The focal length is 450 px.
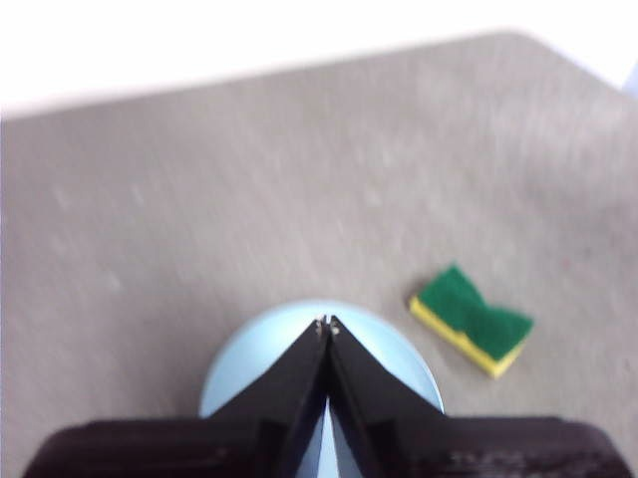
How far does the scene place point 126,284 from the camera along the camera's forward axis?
1.532ft

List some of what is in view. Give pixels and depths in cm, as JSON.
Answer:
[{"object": "cloth", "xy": [471, 319], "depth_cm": 45.4}, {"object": "plate", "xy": [250, 363], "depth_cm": 41.8}]

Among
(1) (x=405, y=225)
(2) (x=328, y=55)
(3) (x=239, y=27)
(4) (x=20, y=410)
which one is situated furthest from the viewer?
(2) (x=328, y=55)

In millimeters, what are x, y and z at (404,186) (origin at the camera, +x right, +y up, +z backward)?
(108, 74, -628)

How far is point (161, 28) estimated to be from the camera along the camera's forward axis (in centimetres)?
64.8

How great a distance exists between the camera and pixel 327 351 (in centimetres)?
10.9

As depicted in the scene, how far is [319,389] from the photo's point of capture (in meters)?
0.107

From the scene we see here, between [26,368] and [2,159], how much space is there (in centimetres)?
31.1

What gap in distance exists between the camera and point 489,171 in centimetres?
67.3

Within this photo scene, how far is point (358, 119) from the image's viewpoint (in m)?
0.728

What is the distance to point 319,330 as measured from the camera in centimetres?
11.8

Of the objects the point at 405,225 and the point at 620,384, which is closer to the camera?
the point at 620,384

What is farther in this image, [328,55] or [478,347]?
[328,55]

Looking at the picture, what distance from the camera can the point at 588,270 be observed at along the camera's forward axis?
55.8 cm

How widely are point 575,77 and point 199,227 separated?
2.681 ft

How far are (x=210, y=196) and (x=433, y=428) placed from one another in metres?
0.545

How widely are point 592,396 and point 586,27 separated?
3.114 ft

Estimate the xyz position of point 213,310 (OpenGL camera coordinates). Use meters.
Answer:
(-0.114, -0.072, -0.459)
